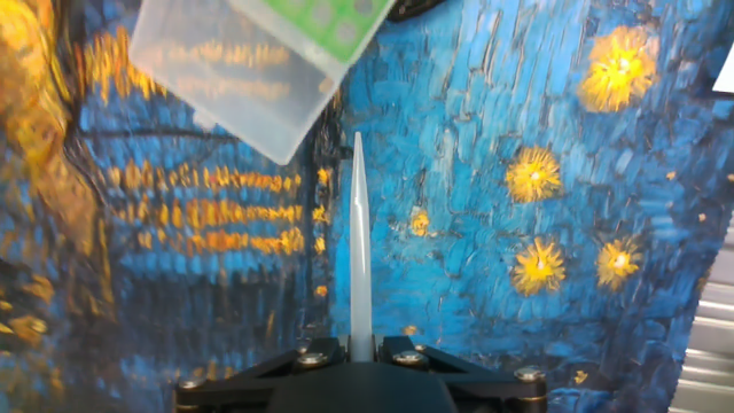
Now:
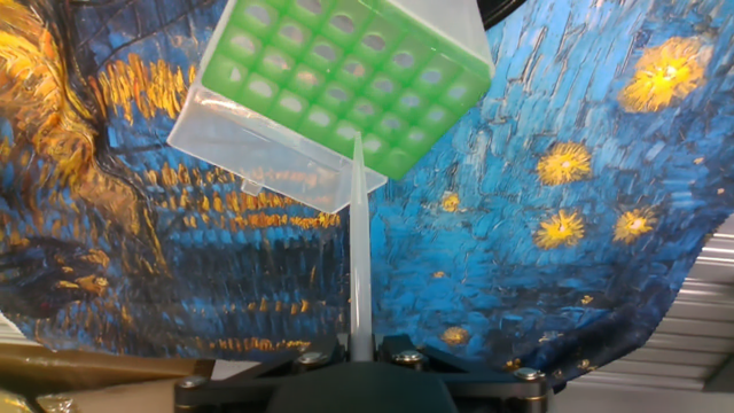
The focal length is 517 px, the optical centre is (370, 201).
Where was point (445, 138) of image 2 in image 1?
[412, 136]
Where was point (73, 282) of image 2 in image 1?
[8, 325]
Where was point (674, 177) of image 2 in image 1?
[650, 196]
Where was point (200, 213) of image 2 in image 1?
[156, 229]
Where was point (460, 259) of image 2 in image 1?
[433, 308]
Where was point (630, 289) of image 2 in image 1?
[628, 363]
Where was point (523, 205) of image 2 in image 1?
[496, 230]
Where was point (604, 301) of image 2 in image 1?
[601, 378]
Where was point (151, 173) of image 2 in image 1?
[115, 172]
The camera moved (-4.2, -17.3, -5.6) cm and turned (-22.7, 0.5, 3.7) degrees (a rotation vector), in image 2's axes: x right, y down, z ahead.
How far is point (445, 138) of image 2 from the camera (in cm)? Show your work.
Same point in image 1: (412, 136)
Lens distortion: small
Without the rotation = (412, 136) rotated by (22.7, -0.5, -3.7) degrees = (401, -99)
Parallax in y = -99 − 138 = -237 px
Pixels from centre = -99 − 201 = -300 px
Depth = (focal length × move down − pixels from centre × move ahead) ÷ parallax = (517 × (-17.3) − (-300) × (-5.6)) ÷ (-237) = (-8944.1 − 1680) ÷ (-237) = -10624.1 ÷ (-237) = 44.8 cm
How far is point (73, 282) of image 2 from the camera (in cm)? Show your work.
Same point in image 1: (8, 325)
Lens distortion: small
Without the rotation = (8, 325) rotated by (22.7, -0.5, -3.7) degrees = (12, 140)
Parallax in y = 140 − 282 = -142 px
Pixels from centre = 140 − 201 = -61 px
Depth = (focal length × move down − pixels from centre × move ahead) ÷ parallax = (517 × (-17.3) − (-61) × (-5.6)) ÷ (-142) = (-8944.1 − 341.6) ÷ (-142) = -9285.7 ÷ (-142) = 65.4 cm
